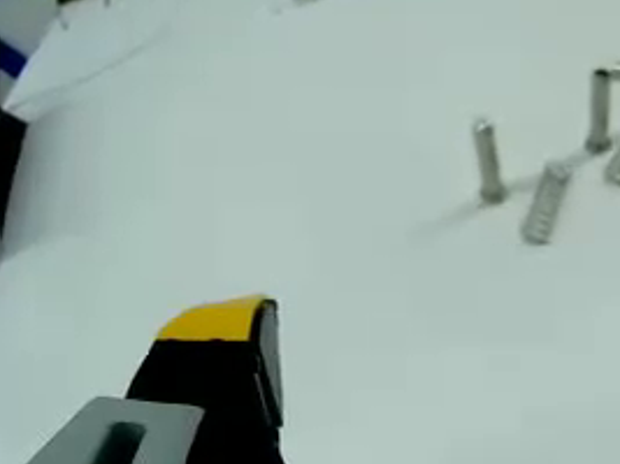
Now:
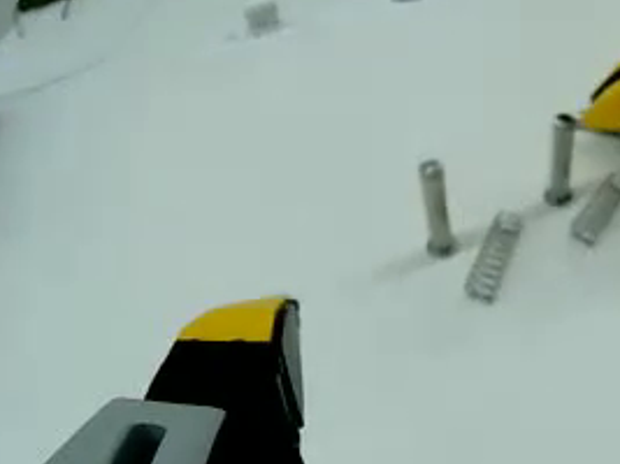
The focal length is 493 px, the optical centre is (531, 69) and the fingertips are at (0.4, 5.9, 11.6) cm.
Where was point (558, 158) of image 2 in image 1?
[596, 110]
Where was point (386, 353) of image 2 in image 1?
[446, 297]
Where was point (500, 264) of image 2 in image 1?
[551, 210]
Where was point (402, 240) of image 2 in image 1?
[454, 191]
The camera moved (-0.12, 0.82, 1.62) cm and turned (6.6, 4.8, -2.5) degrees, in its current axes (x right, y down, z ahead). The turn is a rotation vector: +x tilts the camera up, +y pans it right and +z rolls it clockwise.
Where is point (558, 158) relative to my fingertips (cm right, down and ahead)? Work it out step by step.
Match in image 1: (596, 110)
Lens distortion: too large to triangulate
Depth ~ 26.7 cm
Right of the camera = (x - centre x) * depth / focal length = (558 - 531) * 26.7 / 493 = 1.5 cm
Down from the camera = (y - centre y) * depth / focal length = (158 - 69) * 26.7 / 493 = 4.8 cm
Offset = (right, down, depth) - fingertips = (1.5, 4.8, 26.7) - (0.4, 5.9, 11.6) = (1.1, -1.1, 15.1) cm
Between the fingers? no
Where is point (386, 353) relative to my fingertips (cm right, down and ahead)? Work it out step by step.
Match in image 1: (446, 297)
Lens distortion: too large to triangulate
Depth ~ 19.1 cm
Right of the camera ~ -6.6 cm
Down from the camera ~ 13.0 cm
Offset = (right, down, depth) - fingertips = (-6.6, 13.0, 19.1) - (0.4, 5.9, 11.6) = (-7.0, 7.1, 7.5) cm
Between the fingers? no
